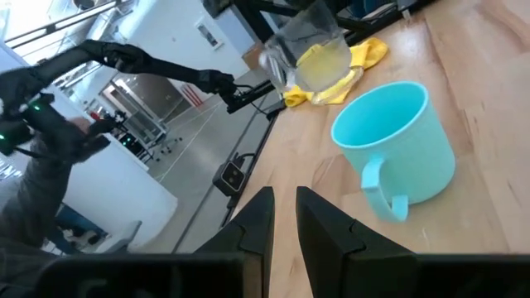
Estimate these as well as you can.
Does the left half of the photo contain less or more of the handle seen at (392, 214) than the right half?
less
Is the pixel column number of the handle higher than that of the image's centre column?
yes
